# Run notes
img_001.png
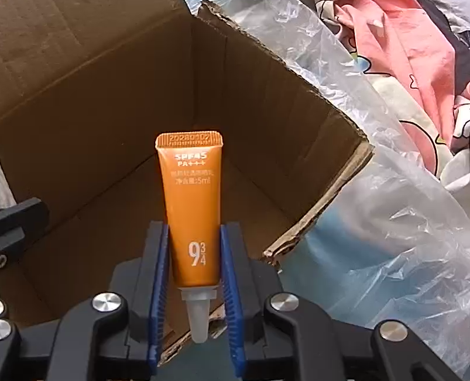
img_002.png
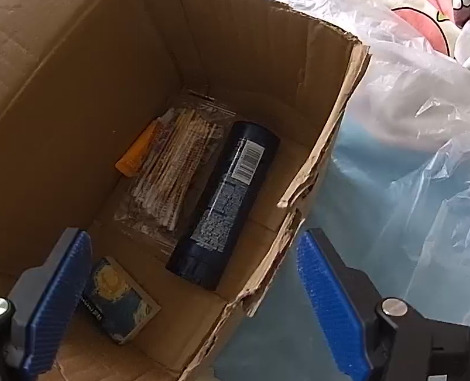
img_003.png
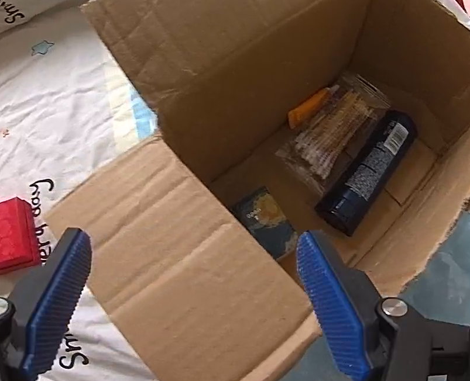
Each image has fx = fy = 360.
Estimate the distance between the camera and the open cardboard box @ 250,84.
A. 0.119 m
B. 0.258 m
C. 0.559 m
B

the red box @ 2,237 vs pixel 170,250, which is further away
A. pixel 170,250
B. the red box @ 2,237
B

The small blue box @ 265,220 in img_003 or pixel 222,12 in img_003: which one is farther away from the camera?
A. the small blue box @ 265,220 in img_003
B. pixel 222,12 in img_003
A

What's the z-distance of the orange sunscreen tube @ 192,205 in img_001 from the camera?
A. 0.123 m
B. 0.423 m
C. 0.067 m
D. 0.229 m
A

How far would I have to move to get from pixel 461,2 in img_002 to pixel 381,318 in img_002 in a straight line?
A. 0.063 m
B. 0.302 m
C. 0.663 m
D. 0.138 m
B

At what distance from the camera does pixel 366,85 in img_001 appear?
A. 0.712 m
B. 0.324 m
B

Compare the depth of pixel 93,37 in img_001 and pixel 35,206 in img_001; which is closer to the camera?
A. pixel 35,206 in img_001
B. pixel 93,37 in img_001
A

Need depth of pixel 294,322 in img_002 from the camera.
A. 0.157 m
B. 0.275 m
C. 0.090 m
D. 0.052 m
B

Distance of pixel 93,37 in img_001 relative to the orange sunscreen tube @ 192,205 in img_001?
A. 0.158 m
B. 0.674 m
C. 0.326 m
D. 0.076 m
A

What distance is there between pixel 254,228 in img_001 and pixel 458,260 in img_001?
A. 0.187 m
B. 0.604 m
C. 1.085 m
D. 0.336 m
A

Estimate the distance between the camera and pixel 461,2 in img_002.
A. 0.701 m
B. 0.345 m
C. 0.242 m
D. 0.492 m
C

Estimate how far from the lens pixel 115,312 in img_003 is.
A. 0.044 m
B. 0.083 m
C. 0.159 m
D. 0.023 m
C

